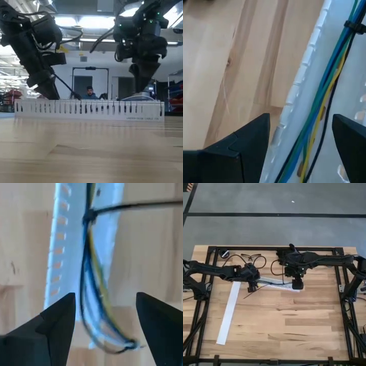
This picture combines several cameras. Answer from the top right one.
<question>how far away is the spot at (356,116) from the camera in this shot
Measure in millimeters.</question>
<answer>136 mm</answer>
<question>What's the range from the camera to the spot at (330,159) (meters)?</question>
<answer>0.137 m</answer>
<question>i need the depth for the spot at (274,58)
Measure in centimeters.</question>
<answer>17.8 cm</answer>
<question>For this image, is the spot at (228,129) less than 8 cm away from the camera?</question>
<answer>No</answer>
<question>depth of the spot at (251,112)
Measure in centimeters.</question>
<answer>17.1 cm</answer>
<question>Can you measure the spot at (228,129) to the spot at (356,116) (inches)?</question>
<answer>4.9 in</answer>
